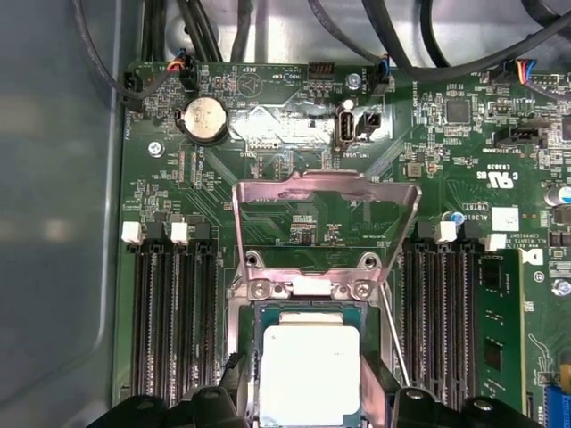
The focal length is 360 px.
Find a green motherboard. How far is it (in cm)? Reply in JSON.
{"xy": [445, 179], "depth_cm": 17.1}
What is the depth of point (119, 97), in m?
0.166
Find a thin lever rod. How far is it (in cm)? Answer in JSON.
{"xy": [395, 341], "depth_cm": 16.3}
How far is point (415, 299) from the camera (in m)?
0.164
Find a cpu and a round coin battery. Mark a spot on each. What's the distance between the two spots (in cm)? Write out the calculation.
Cpu: pixel (309, 374), depth: about 15.0 cm
Round coin battery: pixel (202, 117), depth: about 16.5 cm
Offset across the image: about 12.4 cm
Depth offset = 16.5 - 15.0 = 1.5 cm
Straight-line distance = sqrt(offset across the image^2 + depth offset^2) = sqrt(12.4^2 + 1.5^2) = 12.5 cm
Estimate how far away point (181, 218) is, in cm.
16.7
